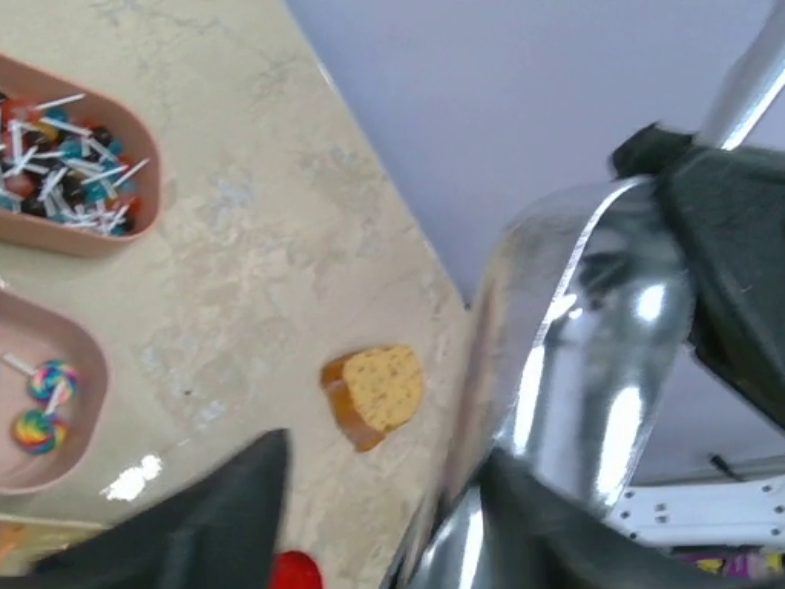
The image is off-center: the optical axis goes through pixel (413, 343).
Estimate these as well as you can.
<question>Along the camera axes (x right, y down, z forward), how far is the bread slice from the camera in each direction? Give signed values in inches.</question>
<answer>(-1.4, 1.5, 21.9)</answer>
